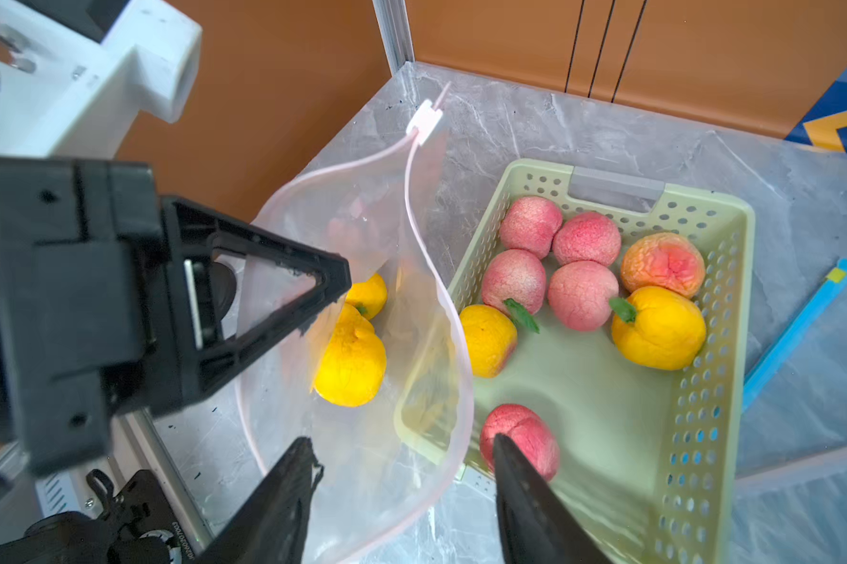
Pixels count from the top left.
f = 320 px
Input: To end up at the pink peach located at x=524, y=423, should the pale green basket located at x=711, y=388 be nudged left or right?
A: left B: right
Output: A: left
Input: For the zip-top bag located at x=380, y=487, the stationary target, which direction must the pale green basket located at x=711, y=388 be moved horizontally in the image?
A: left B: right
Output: A: left
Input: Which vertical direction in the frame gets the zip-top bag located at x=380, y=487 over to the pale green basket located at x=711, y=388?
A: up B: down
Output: A: up
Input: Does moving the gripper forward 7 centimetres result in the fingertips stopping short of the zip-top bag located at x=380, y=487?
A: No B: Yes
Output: B: Yes
